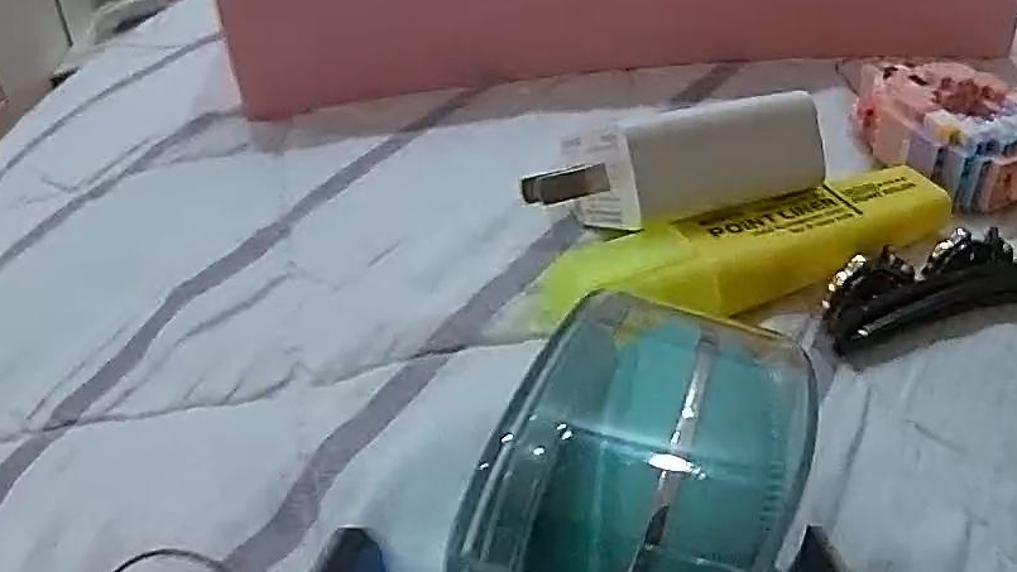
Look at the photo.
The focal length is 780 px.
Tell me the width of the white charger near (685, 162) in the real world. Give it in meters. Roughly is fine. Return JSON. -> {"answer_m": 0.02}
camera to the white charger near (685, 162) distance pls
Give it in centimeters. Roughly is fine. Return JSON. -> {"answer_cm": 15}
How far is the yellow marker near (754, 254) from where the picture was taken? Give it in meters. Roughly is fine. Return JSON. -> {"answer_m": 0.15}
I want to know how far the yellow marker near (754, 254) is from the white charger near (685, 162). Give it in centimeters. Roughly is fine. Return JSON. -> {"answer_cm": 2}
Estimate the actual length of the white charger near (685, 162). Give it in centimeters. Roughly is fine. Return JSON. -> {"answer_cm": 7}
